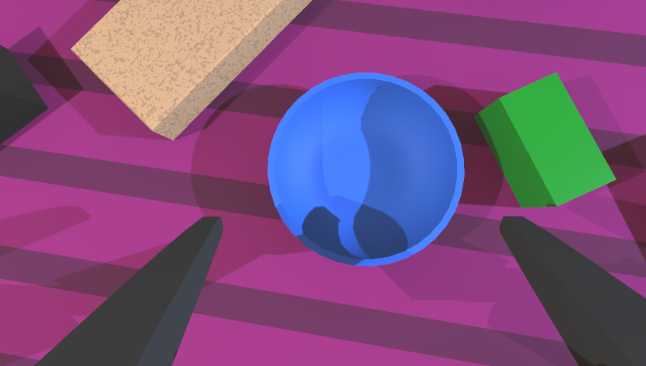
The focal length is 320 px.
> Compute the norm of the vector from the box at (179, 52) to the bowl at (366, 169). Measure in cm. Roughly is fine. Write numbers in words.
Eleven centimetres
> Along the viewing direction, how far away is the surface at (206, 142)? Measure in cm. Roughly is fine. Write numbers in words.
Seventeen centimetres
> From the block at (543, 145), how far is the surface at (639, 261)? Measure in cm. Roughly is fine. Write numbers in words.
Eight centimetres
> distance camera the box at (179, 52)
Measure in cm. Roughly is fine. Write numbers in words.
Sixteen centimetres
